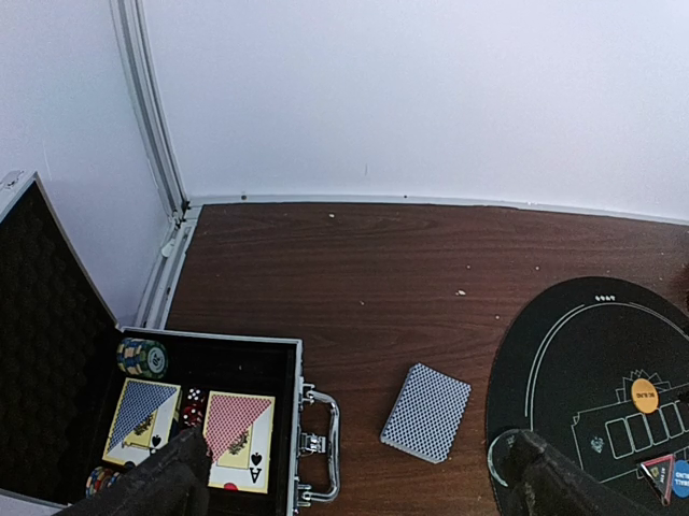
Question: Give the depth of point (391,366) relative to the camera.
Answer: It's roughly 37.1 cm from the lens.

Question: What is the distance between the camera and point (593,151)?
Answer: Estimated at 50.9 cm.

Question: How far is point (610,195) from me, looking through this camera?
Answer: Point (610,195) sits about 57.8 cm away.

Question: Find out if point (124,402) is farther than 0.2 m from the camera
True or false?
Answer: true

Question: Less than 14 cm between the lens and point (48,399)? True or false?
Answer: false

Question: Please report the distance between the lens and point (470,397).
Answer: Around 35.0 cm.

